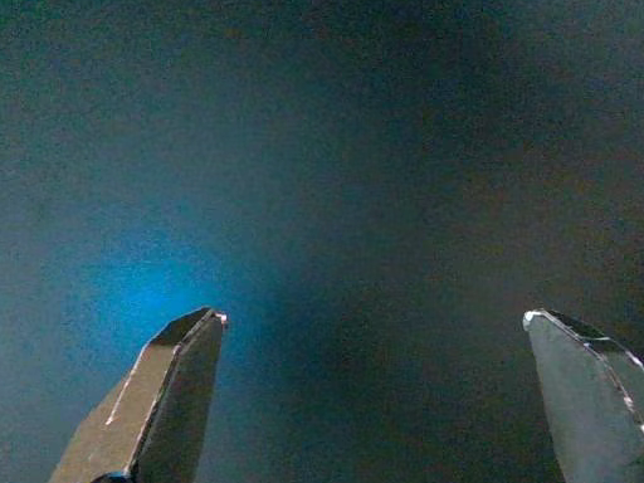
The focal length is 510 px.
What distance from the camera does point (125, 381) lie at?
0.264ft

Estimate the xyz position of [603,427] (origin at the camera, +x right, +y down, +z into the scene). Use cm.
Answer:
(4.4, 2.9, 7.8)

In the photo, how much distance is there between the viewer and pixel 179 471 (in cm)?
8.1

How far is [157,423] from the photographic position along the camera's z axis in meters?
0.073

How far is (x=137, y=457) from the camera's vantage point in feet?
0.221

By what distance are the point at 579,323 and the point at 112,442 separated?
8.3 centimetres

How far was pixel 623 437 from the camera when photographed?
73 mm

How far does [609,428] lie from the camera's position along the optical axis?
7.7 cm

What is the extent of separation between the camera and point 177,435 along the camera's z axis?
8.0cm

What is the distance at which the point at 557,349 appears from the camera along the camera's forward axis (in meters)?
0.096

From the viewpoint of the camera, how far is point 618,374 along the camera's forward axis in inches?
3.08

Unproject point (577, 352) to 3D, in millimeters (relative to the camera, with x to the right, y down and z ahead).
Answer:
(45, 20, 88)

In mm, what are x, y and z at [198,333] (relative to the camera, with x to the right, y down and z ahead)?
(-23, 17, 94)
